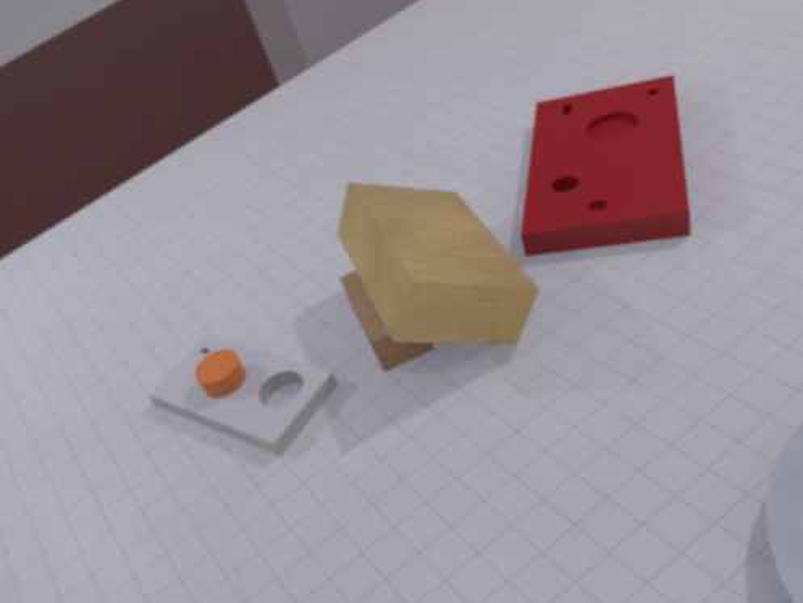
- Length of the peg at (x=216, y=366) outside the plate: 14 millimeters
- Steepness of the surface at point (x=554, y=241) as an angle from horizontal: 90 degrees
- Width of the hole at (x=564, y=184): 18 millimeters
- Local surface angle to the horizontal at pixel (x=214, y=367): 0 degrees
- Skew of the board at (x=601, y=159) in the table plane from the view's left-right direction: 80 degrees
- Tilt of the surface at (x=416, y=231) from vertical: 58 degrees
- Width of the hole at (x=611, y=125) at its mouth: 34 millimeters
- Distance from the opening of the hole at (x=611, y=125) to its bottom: 5 millimeters
